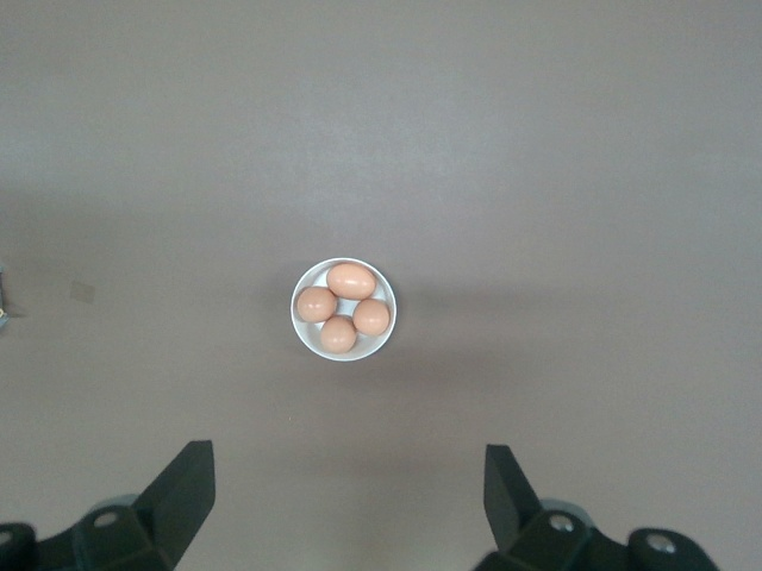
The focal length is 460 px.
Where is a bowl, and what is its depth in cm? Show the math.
Pixel: (316, 276)
Edge pixels: (291, 309), (395, 309)
Size in the image = 395 − 291 = 104 px
True size ≈ 12.1 cm
Depth = focal length × true size / size in the image = 460 × 12.1 / 104 = 53.5 cm
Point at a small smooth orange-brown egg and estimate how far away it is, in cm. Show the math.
Pixel: (316, 303)
Edge pixels: (297, 304), (336, 304)
Size in the image = 336 − 297 = 39 px
True size ≈ 4.4 cm
Depth = focal length × true size / size in the image = 460 × 4.4 / 39 = 51.9 cm
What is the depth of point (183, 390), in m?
0.588
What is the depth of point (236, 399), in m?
0.589
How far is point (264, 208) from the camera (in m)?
0.551
